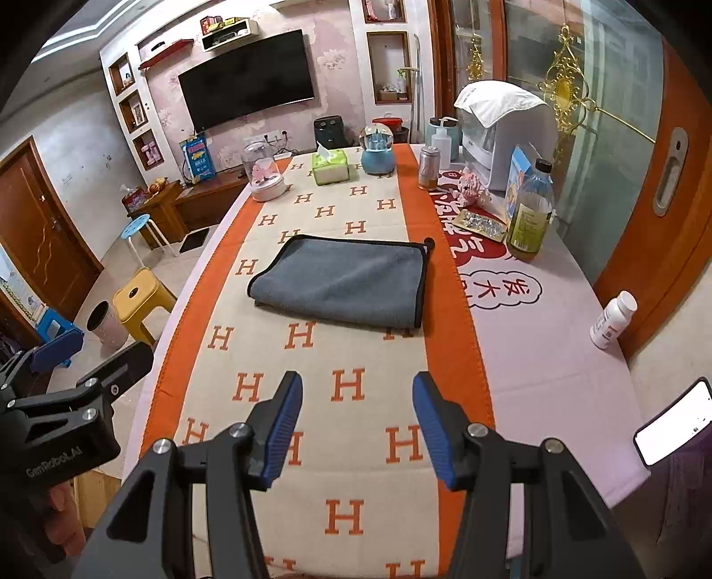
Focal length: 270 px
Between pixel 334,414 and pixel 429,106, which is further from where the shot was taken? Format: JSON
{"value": "pixel 429,106"}
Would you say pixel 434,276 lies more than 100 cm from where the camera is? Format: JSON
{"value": false}
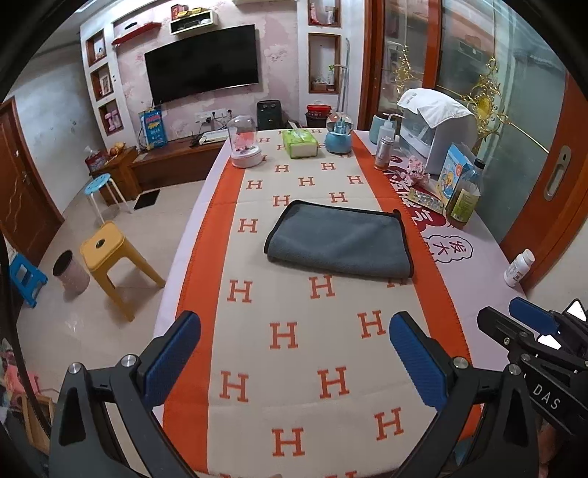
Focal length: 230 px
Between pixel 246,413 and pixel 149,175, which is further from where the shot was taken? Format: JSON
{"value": "pixel 149,175"}
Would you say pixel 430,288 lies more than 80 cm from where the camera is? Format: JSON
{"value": false}
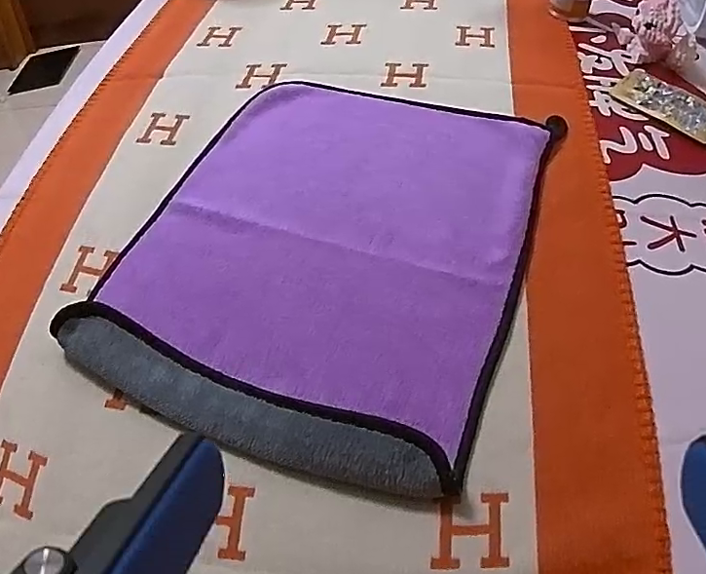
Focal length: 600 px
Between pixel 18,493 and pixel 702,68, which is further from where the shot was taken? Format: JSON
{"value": "pixel 702,68"}
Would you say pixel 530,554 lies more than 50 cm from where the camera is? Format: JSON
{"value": false}
